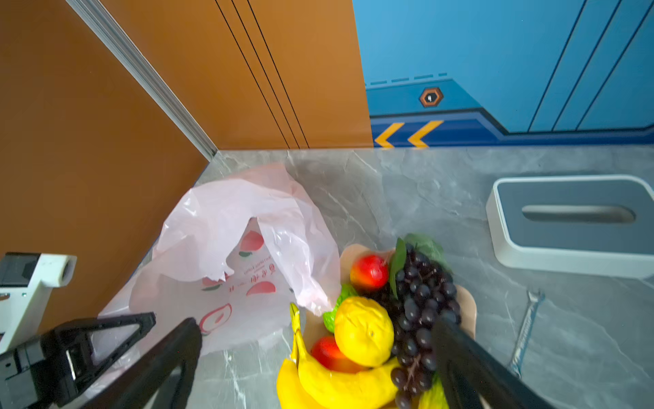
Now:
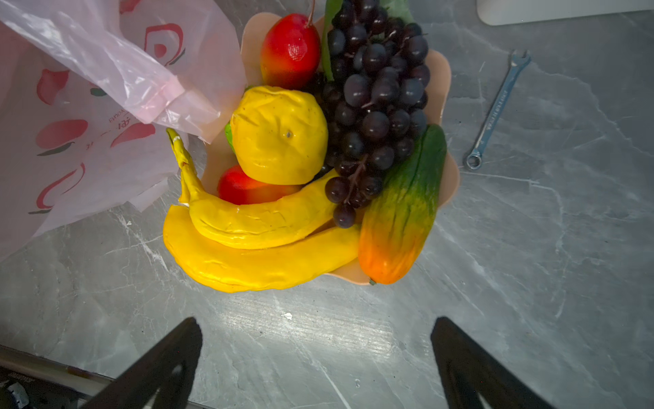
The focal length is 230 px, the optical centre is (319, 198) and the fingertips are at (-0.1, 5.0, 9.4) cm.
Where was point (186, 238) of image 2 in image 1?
[292, 389]
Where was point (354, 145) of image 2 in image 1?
[411, 347]
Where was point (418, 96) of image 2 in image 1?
[452, 321]
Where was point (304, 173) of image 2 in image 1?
[378, 360]
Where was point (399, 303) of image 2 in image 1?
out of view
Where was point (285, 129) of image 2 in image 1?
[370, 330]
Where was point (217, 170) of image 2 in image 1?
[311, 336]
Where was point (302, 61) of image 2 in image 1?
[378, 281]
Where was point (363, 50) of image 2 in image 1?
[416, 284]
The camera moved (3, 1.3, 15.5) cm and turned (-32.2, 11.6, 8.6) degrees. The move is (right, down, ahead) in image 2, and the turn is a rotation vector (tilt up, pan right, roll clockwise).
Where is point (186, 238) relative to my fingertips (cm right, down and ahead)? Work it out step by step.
In image 1: (292, 389)
Lens distortion: small
With the camera's turn undone = (292, 389) rotated by (32.2, -11.6, -8.6) degrees = (269, 235)
Shift in x = 269 - 186 = 83 px
Pixels from centre = 269 - 319 = -50 px
Depth = (focal length * move right - pixels from centre * move ahead) / shift = (230 * 3 - (-50) * 15.5) / 83 = (690 - (-775)) / 83 = 1465 / 83 = 17.7 cm
Right of the camera: about -10.3 cm
Down from the camera: about 2.9 cm
Offset = (right, down, depth) - fingertips = (-10.3, 2.9, 17.7) - (-0.1, 5.0, 9.4) = (-10.2, -2.1, 8.3) cm
Is that point where the fingertips would close? no
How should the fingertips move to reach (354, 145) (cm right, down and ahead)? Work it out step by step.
In image 1: (411, 347)
Lens distortion: small, but non-square pixels can throw off triangulation
Estimated depth: about 15.9 cm
Right of the camera: about 2.5 cm
Down from the camera: about -3.4 cm
Offset = (right, down, depth) - fingertips = (2.5, -3.4, 15.9) - (-0.1, 5.0, 9.4) = (2.6, -8.4, 6.5) cm
Is that point where the fingertips would close? no
